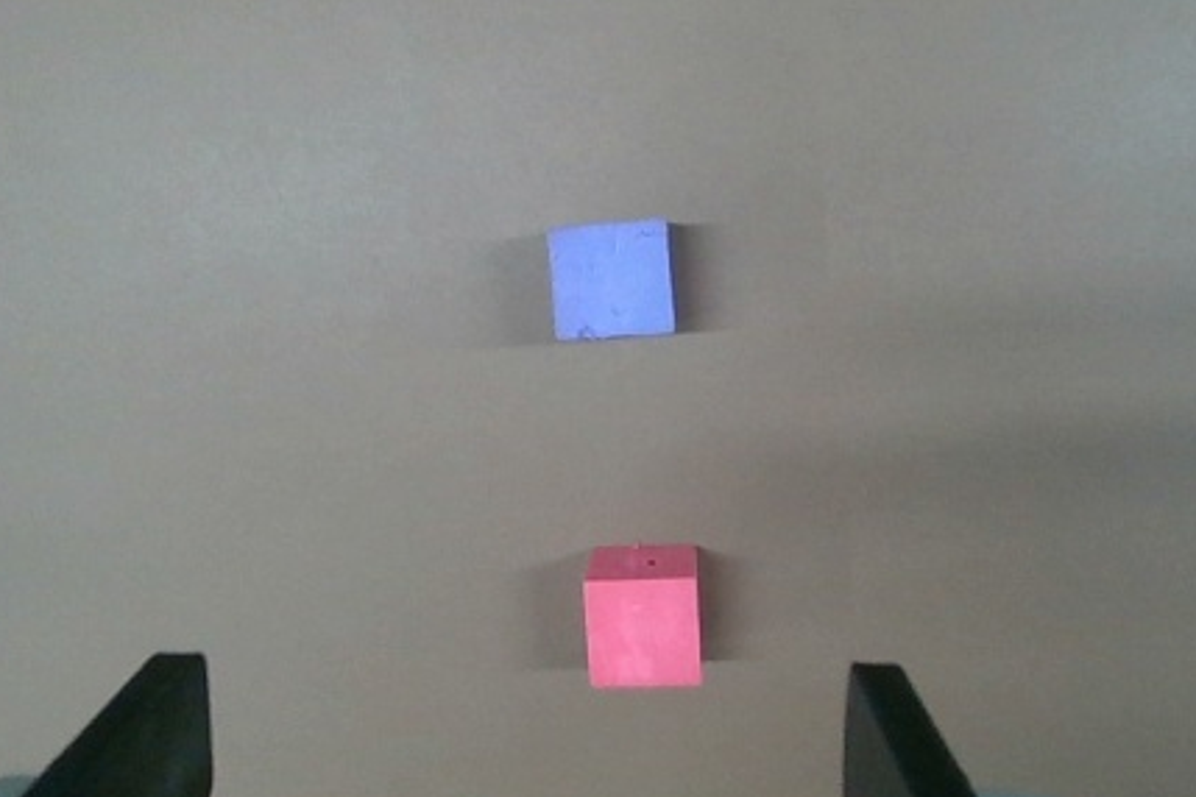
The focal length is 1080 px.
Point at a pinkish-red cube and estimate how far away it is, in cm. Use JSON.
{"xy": [645, 620], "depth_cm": 57.4}
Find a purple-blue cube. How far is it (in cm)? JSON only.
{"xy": [611, 285], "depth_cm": 56.0}
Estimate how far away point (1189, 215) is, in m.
0.592
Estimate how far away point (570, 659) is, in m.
0.639
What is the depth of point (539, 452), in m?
0.631
